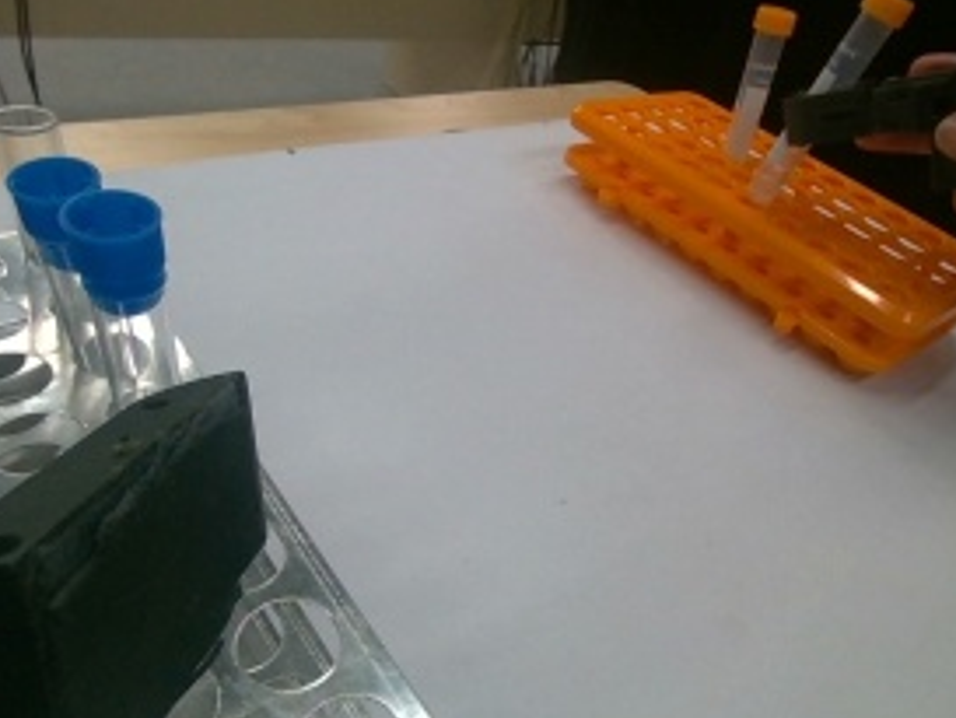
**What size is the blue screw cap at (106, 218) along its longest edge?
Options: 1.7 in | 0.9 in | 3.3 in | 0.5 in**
0.9 in

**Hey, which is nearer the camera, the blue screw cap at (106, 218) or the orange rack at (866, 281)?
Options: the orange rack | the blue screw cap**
the blue screw cap

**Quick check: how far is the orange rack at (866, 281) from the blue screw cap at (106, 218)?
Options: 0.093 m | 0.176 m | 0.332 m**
0.332 m

